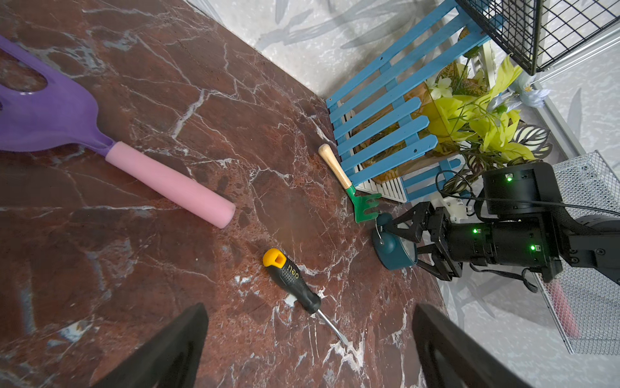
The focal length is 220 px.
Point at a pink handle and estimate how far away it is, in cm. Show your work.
Location: (169, 182)
Endpoints: (164, 195), (177, 172)
Apparent size = sqrt((177 - 164)^2 + (195 - 172)^2) = 26 px
Physical size ≈ 2.1 cm
Distance from the camera = focal length * physical size / apparent size = 220 * 2.1 / 26 = 17.8 cm
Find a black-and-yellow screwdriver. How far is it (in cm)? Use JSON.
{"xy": [283, 270], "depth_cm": 22.5}
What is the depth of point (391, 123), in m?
0.388
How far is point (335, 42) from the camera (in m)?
0.429
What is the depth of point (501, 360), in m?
0.568
